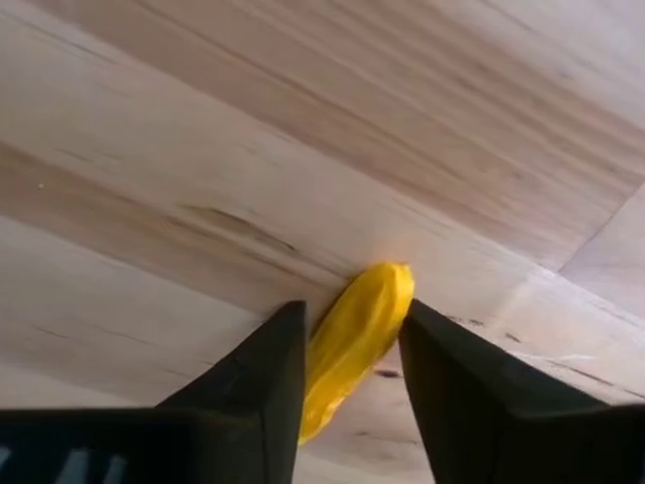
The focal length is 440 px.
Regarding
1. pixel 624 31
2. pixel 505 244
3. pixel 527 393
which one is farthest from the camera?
pixel 505 244

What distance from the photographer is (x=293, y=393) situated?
80 millimetres

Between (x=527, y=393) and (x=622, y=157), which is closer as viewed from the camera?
(x=527, y=393)

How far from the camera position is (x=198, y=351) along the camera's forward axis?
0.378ft

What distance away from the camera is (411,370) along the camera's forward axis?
0.307 ft

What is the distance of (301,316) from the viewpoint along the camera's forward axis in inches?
3.79

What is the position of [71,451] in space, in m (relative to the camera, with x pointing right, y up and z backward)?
(-0.021, -0.017, -0.036)

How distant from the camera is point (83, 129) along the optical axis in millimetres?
86

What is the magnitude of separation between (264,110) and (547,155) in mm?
62

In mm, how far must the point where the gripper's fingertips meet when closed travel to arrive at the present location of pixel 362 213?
28

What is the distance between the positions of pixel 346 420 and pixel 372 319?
48mm

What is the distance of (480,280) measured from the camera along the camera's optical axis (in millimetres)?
109

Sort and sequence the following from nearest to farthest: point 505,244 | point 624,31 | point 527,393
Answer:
1. point 527,393
2. point 624,31
3. point 505,244

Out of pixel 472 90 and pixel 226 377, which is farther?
pixel 472 90

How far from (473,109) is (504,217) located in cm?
2.7

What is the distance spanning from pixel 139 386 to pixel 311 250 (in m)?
0.064

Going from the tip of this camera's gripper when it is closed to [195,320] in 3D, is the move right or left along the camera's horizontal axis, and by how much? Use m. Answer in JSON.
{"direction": "left", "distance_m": 0.042}

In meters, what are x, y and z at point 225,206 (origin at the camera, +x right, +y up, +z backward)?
(-0.021, 0.008, -0.096)

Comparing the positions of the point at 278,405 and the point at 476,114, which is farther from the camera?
the point at 476,114

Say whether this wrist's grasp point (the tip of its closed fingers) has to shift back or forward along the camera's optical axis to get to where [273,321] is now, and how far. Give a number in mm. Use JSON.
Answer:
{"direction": "back", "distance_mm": 19}

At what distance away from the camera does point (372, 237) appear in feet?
0.334

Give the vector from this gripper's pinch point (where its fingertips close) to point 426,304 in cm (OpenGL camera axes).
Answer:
(1.7, 0.3, -0.3)

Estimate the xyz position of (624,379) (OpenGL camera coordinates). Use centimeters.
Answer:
(9.1, -4.2, -13.1)

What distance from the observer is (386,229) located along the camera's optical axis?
0.101m

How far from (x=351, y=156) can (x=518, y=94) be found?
0.036m

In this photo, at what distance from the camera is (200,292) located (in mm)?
106

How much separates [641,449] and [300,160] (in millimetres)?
72
